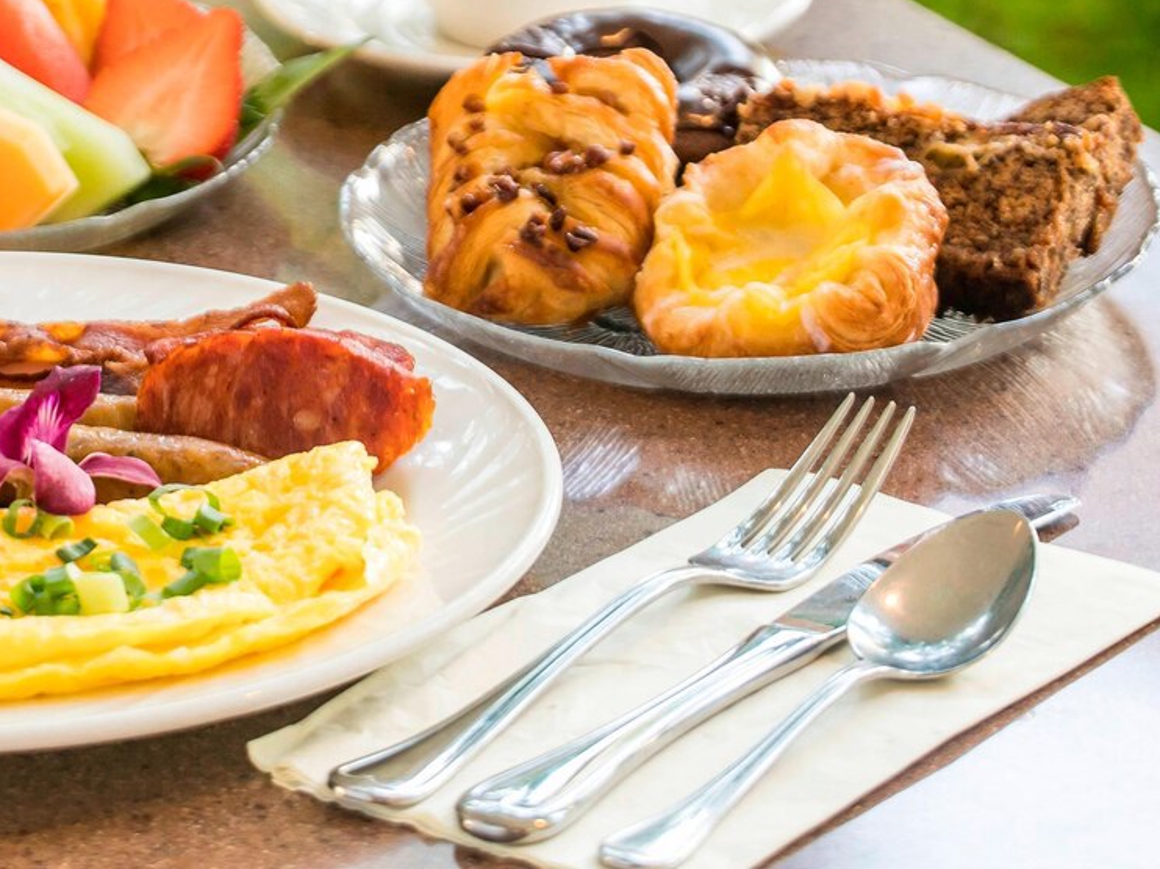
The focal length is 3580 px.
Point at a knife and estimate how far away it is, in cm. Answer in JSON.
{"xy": [690, 700], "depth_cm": 71.4}
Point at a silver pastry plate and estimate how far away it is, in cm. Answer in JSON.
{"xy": [622, 339], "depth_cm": 88.5}
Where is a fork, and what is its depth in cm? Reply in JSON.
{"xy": [727, 561], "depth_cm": 76.9}
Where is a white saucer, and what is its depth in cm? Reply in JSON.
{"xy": [402, 30], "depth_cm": 112.0}
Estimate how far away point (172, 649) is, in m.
0.708
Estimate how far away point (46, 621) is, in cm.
70.7
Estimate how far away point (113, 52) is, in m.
1.031
